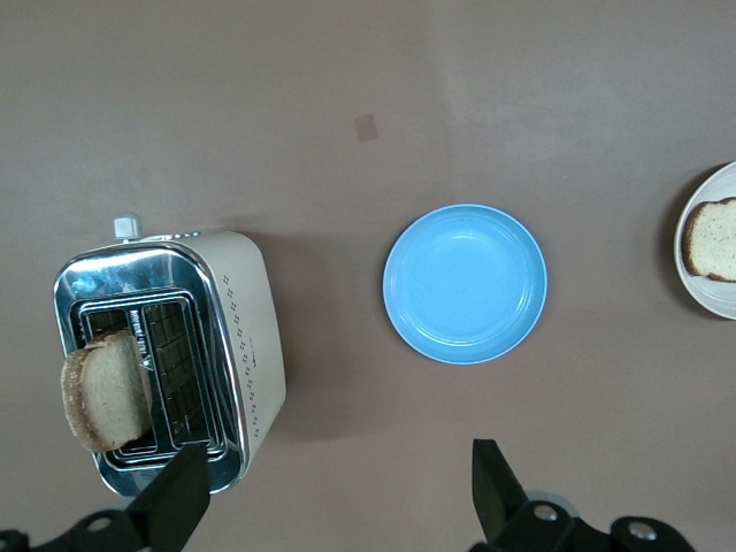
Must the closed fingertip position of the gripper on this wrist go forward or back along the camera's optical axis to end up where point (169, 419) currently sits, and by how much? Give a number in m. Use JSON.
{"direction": "forward", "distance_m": 0.254}

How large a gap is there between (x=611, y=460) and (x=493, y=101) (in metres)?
0.498

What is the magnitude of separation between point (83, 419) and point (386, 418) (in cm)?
35.7

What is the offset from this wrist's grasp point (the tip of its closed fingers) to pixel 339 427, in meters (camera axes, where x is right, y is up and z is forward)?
(-0.033, -0.136, 0.440)

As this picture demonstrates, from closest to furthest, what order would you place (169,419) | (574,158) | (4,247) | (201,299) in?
(201,299) → (169,419) → (574,158) → (4,247)

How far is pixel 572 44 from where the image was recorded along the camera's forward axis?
0.517m

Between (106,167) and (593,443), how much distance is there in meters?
0.731

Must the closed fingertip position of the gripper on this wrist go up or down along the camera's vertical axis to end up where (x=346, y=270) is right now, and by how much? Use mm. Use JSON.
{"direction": "up", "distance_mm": 75}

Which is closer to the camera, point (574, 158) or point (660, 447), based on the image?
point (574, 158)

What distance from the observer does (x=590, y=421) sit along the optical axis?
59.3cm

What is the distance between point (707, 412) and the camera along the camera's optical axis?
1.924 feet

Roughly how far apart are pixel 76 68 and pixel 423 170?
17.28 inches

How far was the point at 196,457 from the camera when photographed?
0.459 feet

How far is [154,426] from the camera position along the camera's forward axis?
414 millimetres

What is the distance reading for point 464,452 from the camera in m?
0.605

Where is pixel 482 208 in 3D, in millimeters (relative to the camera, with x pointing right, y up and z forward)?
(132, 86, 531)

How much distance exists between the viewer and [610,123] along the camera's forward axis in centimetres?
53.0

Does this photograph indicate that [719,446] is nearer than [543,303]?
No

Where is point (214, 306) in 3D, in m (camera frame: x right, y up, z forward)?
(-0.139, -0.023, 0.393)

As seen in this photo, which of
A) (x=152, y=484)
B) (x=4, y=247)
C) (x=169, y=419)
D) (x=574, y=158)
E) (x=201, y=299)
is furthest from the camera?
(x=4, y=247)

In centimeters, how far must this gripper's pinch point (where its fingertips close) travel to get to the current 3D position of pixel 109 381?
31.5

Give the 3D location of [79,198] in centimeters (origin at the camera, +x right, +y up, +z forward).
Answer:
(-37.1, 10.5, 56.1)

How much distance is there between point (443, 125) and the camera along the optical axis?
535mm

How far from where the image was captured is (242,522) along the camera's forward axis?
2.079ft

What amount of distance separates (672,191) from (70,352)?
2.229 ft

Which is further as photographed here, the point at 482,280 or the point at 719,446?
the point at 719,446

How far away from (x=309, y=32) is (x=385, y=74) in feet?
0.332
